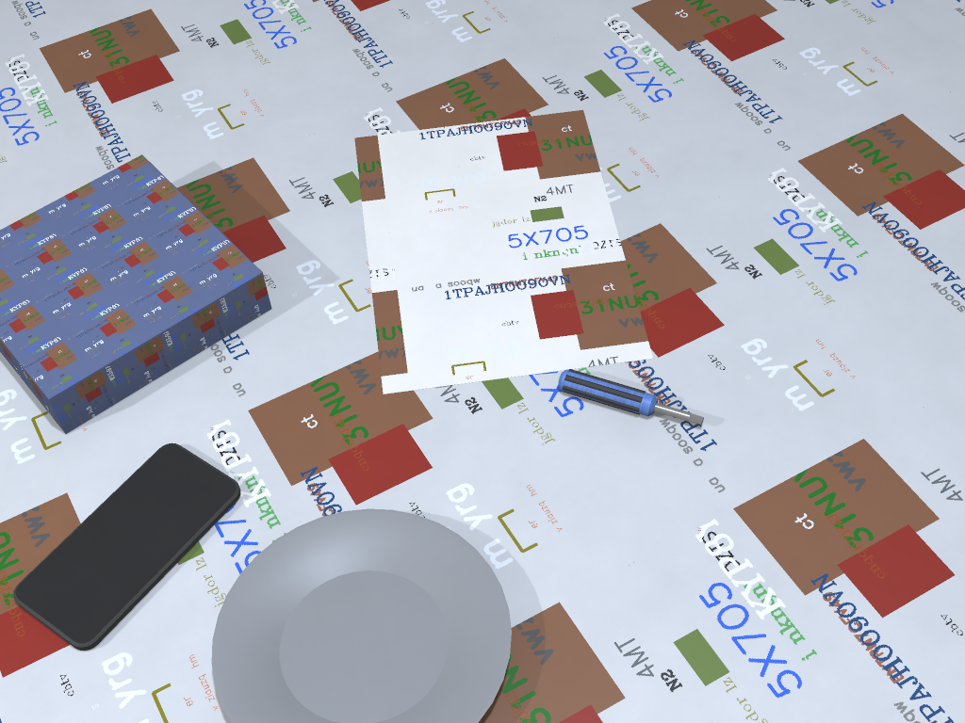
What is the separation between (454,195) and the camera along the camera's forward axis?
1146mm

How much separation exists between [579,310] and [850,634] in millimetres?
333

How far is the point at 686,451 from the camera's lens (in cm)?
96.7

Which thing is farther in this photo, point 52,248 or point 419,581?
point 52,248

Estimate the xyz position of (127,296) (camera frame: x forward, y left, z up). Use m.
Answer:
(1.026, 0.275, 0.051)

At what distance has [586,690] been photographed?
2.797ft

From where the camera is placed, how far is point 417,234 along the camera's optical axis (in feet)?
3.667

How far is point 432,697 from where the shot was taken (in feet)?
2.782

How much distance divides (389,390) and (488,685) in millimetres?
264

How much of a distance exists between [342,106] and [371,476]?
1.368 ft

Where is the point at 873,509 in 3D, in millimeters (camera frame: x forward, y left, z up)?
(929, -274, -104)

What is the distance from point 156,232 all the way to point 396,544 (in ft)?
1.128

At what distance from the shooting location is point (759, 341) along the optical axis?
3.376 feet

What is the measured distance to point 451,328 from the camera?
41.37 inches

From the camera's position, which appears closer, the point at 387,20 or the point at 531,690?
the point at 531,690

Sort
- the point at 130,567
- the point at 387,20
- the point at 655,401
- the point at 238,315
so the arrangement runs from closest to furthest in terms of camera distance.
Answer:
the point at 130,567
the point at 655,401
the point at 238,315
the point at 387,20

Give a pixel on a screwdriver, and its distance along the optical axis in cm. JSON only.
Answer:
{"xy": [618, 395], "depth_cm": 98.1}

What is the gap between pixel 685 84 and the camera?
1226 mm
